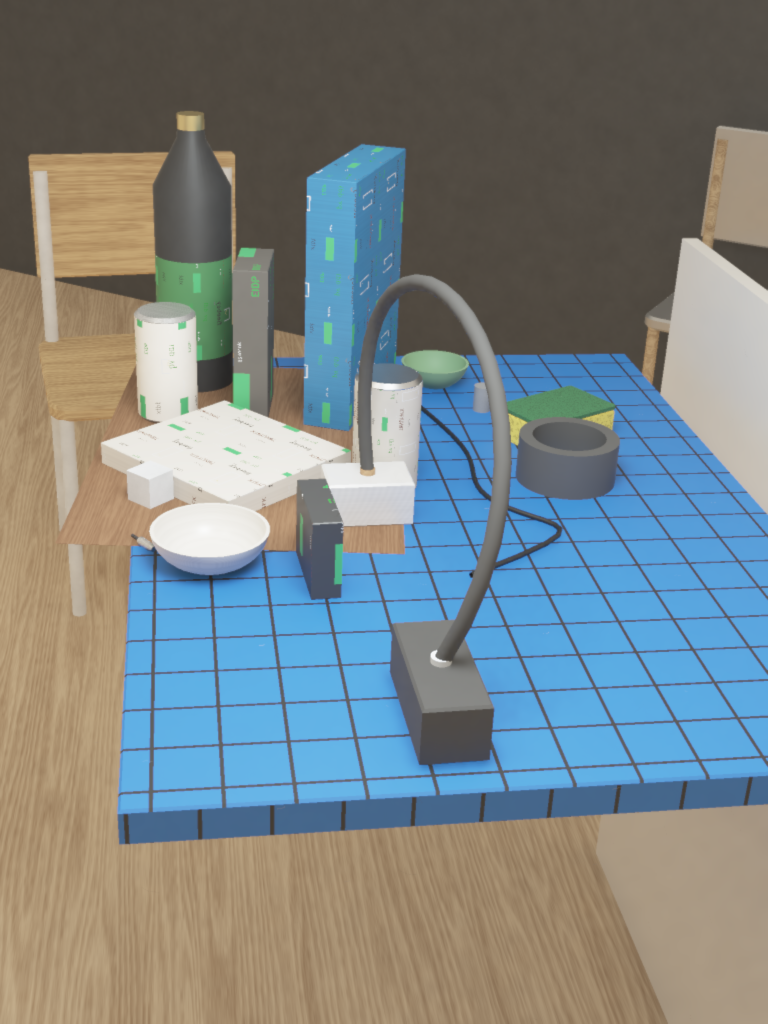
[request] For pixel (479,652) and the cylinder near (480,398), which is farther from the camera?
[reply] the cylinder near (480,398)
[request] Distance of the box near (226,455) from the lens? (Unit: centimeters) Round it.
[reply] 135 cm
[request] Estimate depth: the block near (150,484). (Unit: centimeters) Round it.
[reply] 128 cm
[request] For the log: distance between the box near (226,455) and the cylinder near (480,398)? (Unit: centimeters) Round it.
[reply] 34 cm
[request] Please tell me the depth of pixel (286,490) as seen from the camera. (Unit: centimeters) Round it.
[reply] 132 cm
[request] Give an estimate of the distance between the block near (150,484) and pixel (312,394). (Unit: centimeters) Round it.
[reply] 26 cm
